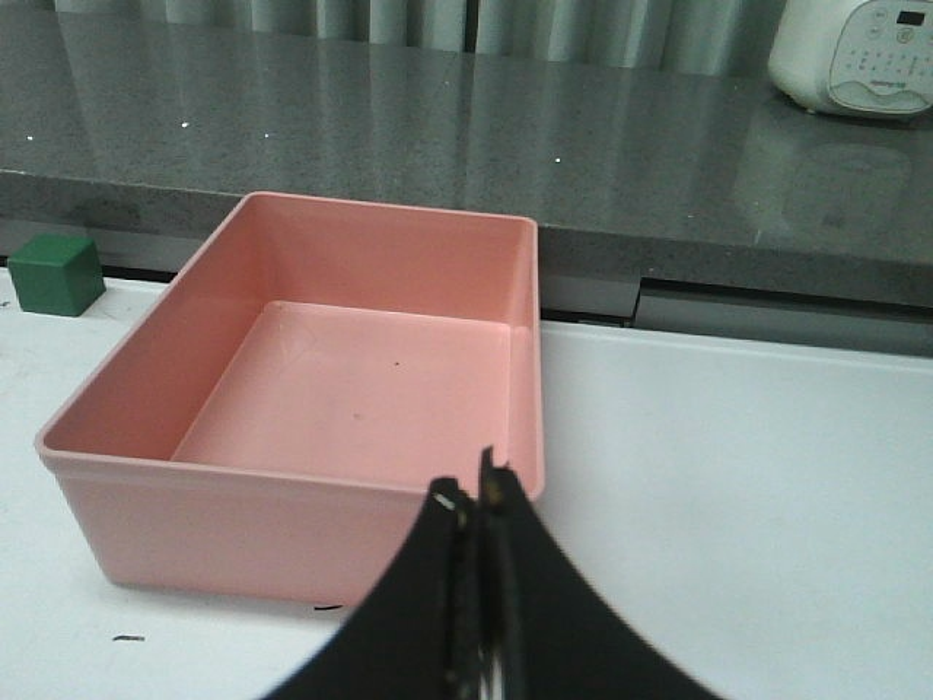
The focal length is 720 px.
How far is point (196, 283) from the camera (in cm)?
48.8
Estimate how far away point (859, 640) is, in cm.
39.5
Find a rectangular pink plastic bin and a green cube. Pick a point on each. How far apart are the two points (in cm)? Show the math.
Rectangular pink plastic bin: pixel (331, 360), depth: about 56.8 cm
Green cube: pixel (56, 276), depth: about 58.1 cm
Gap in the image plane: about 23.2 cm
Depth gap = 58.1 - 56.8 = 1.3 cm
Total distance = sqrt(gap in the image plane^2 + depth gap^2) = sqrt(23.2^2 + 1.3^2) = 23.2 cm
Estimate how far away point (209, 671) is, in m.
0.36
